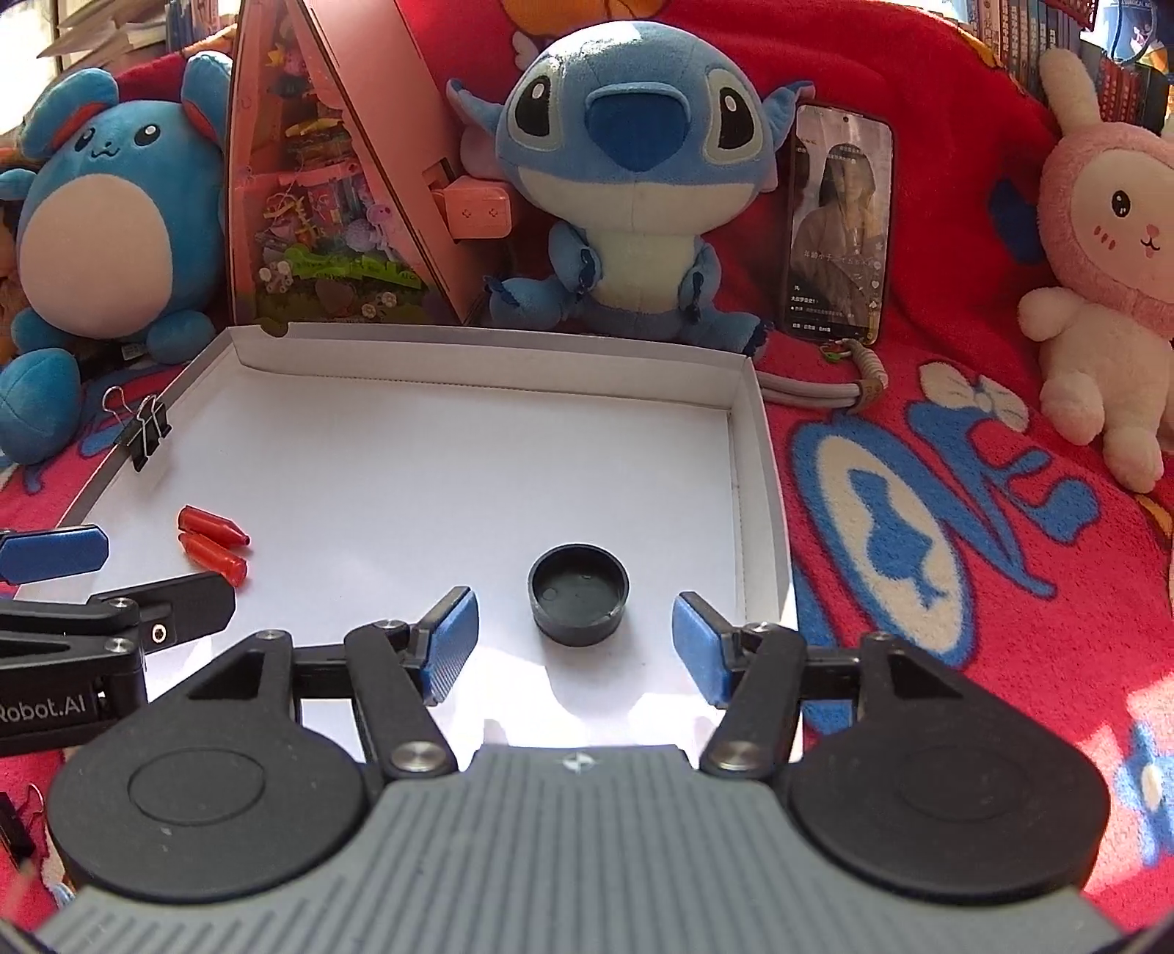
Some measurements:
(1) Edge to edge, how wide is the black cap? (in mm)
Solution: 33 mm.
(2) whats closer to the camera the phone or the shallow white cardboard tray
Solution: The shallow white cardboard tray.
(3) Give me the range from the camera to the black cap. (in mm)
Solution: 187 mm.
